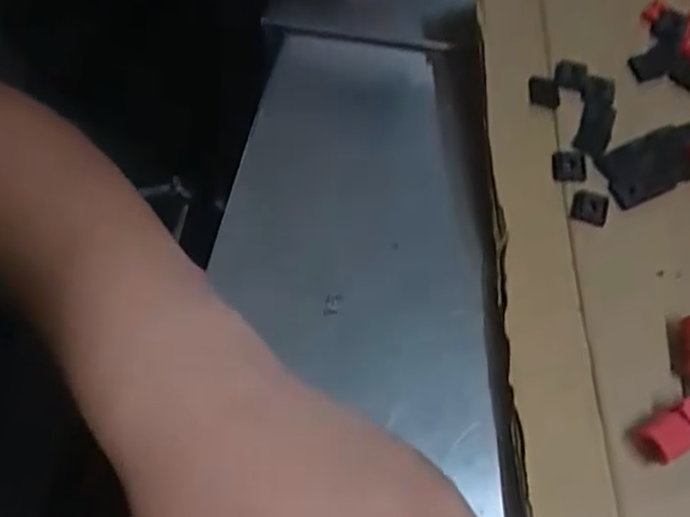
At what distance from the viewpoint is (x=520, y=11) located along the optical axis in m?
0.34

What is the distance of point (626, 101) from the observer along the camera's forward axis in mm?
315

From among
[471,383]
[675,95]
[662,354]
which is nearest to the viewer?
[662,354]

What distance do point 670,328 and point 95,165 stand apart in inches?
9.92

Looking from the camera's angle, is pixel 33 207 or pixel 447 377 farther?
pixel 447 377

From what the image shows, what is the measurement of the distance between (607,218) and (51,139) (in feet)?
0.82

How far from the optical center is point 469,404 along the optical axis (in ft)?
2.16

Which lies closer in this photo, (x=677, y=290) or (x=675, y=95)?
(x=677, y=290)

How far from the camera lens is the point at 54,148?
0.31 m

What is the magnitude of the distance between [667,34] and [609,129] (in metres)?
0.07

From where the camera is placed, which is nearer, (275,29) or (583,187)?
(583,187)

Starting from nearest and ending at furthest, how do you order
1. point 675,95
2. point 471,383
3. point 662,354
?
point 662,354 < point 675,95 < point 471,383

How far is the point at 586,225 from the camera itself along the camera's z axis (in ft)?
0.94

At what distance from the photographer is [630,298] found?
0.28 m

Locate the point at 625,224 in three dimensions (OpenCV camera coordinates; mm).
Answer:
(119, -15, 288)

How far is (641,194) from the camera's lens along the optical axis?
29.3 centimetres

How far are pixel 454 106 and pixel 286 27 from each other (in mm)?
120

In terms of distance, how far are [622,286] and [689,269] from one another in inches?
1.13

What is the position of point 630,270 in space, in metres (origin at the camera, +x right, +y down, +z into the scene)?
(0.118, 0.005, 0.279)

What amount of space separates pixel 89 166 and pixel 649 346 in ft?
0.81

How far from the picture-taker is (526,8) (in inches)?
13.26

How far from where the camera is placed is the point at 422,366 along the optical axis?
0.65 metres

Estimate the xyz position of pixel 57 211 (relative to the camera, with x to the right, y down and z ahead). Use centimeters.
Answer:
(-11.8, -1.9, 27.9)
